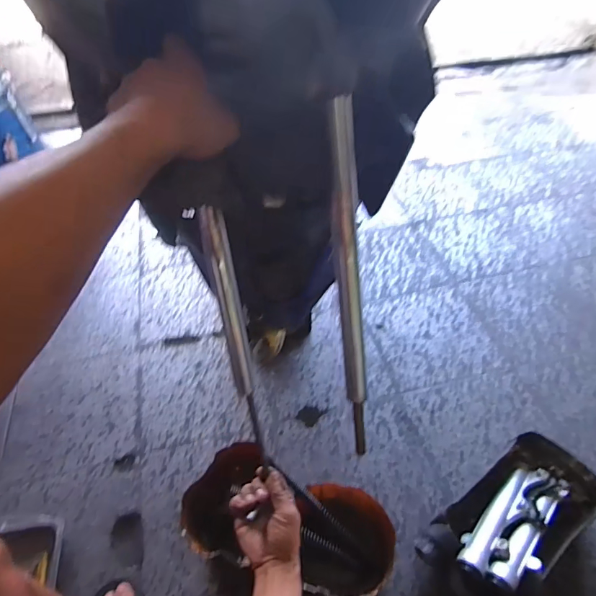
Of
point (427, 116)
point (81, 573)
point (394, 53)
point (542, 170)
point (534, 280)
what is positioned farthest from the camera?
point (427, 116)

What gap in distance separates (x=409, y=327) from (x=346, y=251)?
0.72m

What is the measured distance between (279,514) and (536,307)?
0.94 metres

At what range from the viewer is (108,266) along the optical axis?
1.27 meters

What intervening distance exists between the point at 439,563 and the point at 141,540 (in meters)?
0.54

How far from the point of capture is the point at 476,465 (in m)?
0.82

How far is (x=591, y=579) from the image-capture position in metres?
0.67

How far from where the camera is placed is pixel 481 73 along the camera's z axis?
233.6 cm

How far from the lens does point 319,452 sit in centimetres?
84.4

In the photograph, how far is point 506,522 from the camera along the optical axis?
65.8 cm

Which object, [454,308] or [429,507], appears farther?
[454,308]

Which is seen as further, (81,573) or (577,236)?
(577,236)

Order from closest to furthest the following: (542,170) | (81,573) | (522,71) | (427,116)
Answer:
(81,573)
(542,170)
(427,116)
(522,71)

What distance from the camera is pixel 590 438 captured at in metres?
0.85

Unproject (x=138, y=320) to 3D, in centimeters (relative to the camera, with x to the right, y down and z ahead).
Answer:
(-44.5, 6.7, 111.6)

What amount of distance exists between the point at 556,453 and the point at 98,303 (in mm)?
1175

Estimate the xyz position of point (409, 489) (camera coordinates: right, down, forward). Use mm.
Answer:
(227, 393, 792)

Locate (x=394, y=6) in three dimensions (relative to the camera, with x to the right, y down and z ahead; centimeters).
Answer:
(8.4, -25.3, 38.1)

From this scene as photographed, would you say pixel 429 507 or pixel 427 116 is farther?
pixel 427 116

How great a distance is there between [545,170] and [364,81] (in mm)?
1469

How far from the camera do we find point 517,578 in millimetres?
590

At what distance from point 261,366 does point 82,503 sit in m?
0.47

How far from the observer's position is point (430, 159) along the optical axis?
1.61m
